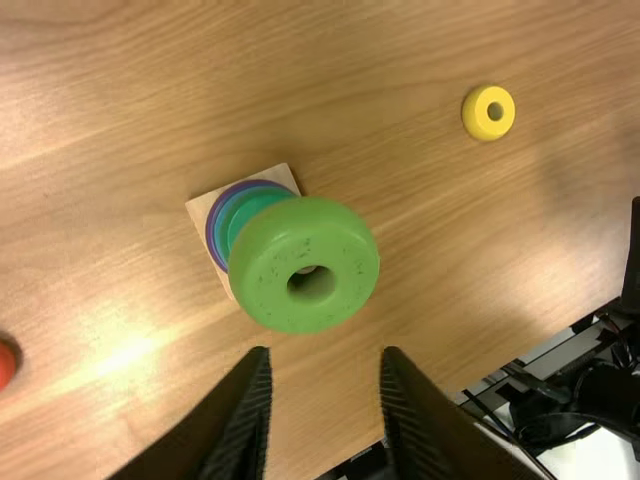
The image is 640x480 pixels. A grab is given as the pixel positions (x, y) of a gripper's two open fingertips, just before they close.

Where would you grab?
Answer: [[473, 78], [491, 151]]

